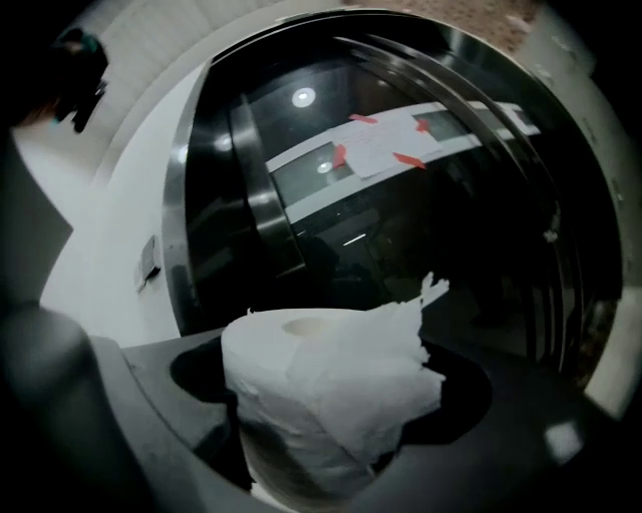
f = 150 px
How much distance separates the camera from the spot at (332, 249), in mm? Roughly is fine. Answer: 372mm
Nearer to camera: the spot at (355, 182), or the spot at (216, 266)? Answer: the spot at (216, 266)
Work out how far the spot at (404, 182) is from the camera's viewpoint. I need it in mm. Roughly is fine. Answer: 355mm
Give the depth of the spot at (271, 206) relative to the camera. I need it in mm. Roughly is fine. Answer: 406mm
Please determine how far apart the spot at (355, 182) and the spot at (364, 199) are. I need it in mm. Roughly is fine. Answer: 56mm
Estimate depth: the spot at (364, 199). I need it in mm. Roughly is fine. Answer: 370mm
